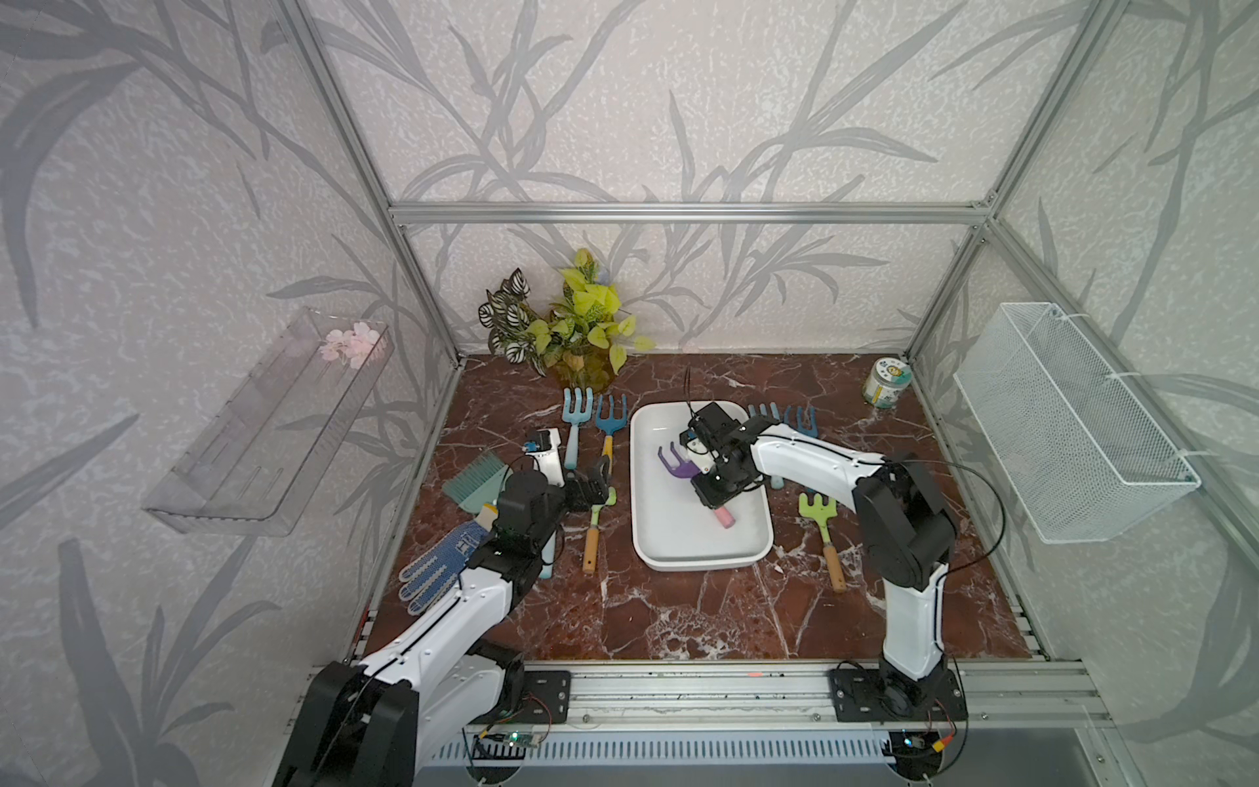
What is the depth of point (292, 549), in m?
0.746
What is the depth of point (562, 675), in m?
0.765
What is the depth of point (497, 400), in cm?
114.2
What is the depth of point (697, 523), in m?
0.935
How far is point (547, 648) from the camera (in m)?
0.799
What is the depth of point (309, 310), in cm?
76.2
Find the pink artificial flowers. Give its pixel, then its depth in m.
(354, 346), 0.781 m
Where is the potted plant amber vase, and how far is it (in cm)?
(578, 337), 102.2 cm
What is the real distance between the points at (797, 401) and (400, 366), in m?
0.894
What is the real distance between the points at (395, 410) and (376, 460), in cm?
11.9
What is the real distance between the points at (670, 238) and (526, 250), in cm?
31.3
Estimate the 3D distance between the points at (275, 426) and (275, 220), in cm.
30.3
